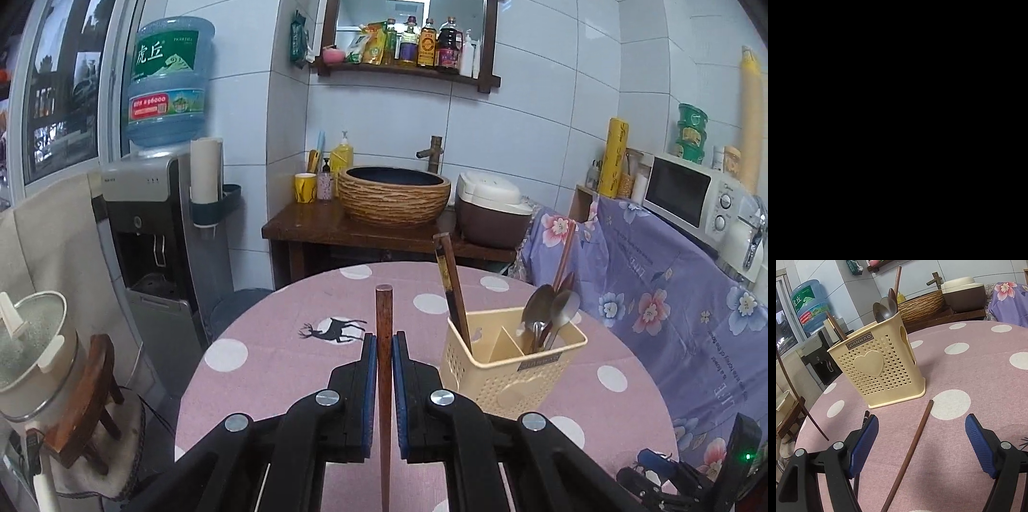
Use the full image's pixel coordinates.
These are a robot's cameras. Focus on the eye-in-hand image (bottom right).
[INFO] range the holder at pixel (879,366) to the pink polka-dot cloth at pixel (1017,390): 9.2 inches.
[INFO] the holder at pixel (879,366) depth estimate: 9.8 inches.
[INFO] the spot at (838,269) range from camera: 28.4 inches.
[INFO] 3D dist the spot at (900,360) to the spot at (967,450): 6.6 inches.
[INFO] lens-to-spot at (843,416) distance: 13.6 inches.
